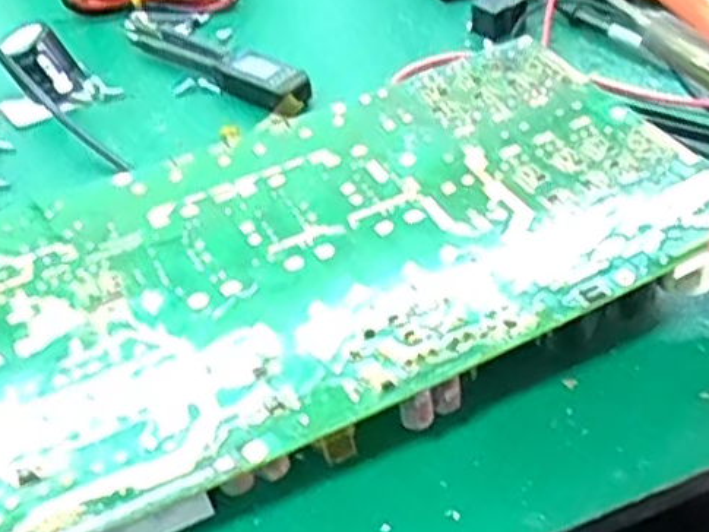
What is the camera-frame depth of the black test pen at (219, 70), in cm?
55.6
